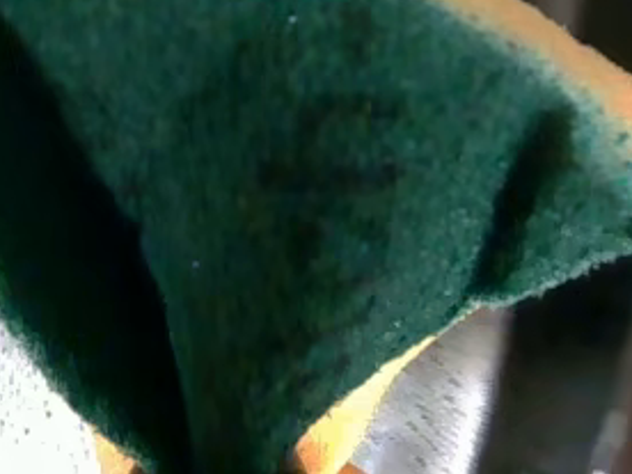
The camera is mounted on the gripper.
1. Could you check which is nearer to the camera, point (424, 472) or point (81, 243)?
Point (81, 243).
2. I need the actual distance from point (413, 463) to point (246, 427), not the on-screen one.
10.7 centimetres.
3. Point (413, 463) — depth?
17.5 centimetres.
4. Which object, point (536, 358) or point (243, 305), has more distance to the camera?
Point (536, 358).
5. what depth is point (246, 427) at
7.7 centimetres.
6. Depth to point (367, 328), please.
7.7 centimetres.
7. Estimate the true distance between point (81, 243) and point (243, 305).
1.9 centimetres.
